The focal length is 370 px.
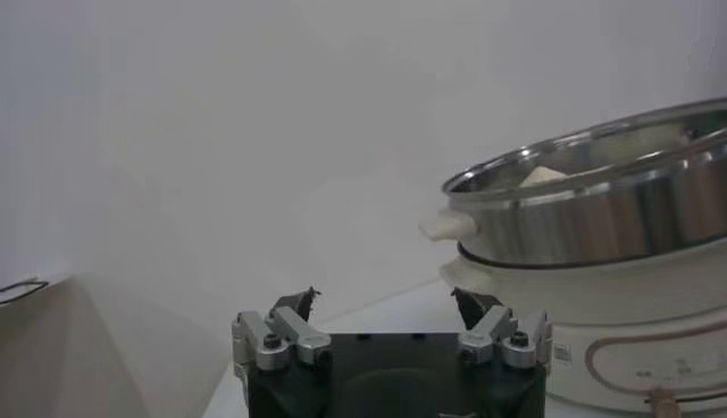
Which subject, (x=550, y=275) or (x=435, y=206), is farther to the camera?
(x=435, y=206)

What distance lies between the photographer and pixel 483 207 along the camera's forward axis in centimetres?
31.0

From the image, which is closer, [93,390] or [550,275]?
[550,275]

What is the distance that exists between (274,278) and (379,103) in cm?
37.7

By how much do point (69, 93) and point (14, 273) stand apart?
309 mm

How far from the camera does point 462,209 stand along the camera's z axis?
336 millimetres

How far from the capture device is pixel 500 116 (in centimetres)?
73.4

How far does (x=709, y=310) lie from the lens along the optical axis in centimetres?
24.9

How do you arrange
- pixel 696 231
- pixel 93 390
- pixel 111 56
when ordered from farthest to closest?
pixel 93 390 > pixel 111 56 > pixel 696 231

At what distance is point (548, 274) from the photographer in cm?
28.1

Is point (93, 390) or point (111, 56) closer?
point (111, 56)

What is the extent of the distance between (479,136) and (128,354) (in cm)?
76.9

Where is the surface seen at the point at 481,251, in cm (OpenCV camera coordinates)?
(10.2, 3.6, 33.0)

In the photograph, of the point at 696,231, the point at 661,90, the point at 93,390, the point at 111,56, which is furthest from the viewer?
the point at 661,90

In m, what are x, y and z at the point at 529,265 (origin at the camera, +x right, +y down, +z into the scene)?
(0.128, 0.042, 0.290)

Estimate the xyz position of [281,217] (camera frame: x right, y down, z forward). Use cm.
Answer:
(-15.3, 1.3, 68.2)

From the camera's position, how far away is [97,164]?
60.9cm

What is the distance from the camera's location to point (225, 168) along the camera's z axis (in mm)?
650

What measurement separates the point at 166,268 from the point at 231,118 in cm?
28.7

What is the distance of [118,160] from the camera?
615 mm

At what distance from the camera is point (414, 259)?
74.3cm

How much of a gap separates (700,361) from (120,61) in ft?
2.582

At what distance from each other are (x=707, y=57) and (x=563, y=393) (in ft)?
2.960
